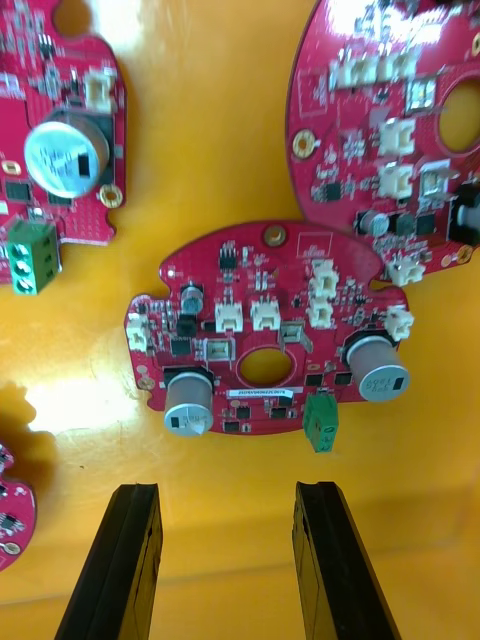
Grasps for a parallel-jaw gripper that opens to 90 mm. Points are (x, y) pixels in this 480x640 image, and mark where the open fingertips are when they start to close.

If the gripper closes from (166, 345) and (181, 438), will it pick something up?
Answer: Yes

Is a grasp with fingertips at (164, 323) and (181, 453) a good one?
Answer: Yes

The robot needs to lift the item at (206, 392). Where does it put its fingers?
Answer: [[133, 391], [243, 398]]

